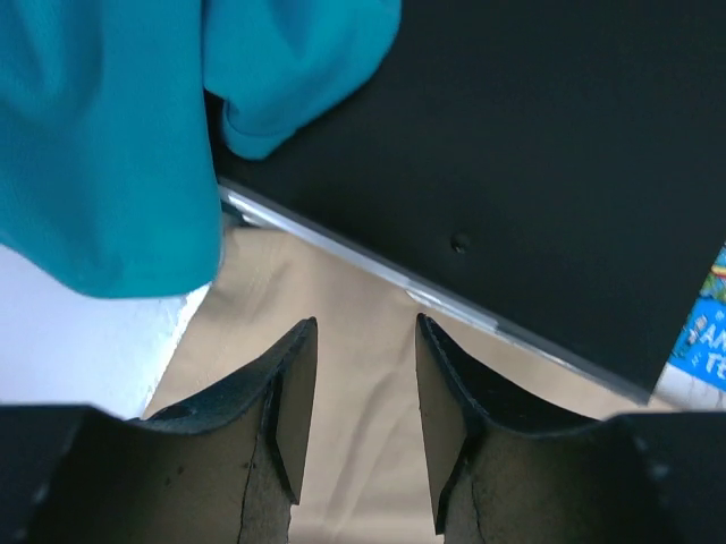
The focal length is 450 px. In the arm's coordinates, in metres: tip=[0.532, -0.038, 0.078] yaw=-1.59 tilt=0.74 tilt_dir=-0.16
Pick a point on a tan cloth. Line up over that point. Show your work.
Tan cloth: pixel (366, 486)
Spot straight below the gripper: (349, 294)
Error right in the picture ~ 0.009 m
Error up in the picture ~ -0.104 m
Picture right, in the arm's axes = (cos(yaw), sin(yaw)) = (cos(-1.59), sin(-1.59)) = (-0.019, -1.000)
Picture up, in the arm's axes = (-sin(yaw), cos(yaw)) = (1.000, -0.019)
Move = error right * picture right + error up * picture up = 0.009 * (-0.019, -1.000) + (-0.104) * (1.000, -0.019) = (-0.104, -0.007) m
New position = tip + move = (0.532, -0.038) + (-0.104, -0.007) = (0.428, -0.045) m
Distance to move = sqrt((-0.104)**2 + (-0.007)**2) = 0.104 m
Lined up before the move (within 0.02 m)? 0.104 >= 0.02, so no
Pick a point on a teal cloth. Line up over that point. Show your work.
Teal cloth: pixel (109, 198)
Spot straight below the gripper: (349, 294)
Error right in the picture ~ -0.083 m
Error up in the picture ~ 0.043 m
Picture right, in the arm's axes = (cos(yaw), sin(yaw)) = (cos(-1.59), sin(-1.59)) = (-0.019, -1.000)
Picture up, in the arm's axes = (-sin(yaw), cos(yaw)) = (1.000, -0.019)
Move = error right * picture right + error up * picture up = -0.083 * (-0.019, -1.000) + 0.043 * (1.000, -0.019) = (0.045, 0.082) m
New position = tip + move = (0.532, -0.038) + (0.045, 0.082) = (0.577, 0.044) m
Distance to move = sqrt(0.045**2 + 0.082**2) = 0.094 m
Lined up before the move (within 0.02 m)? 0.094 >= 0.02, so no
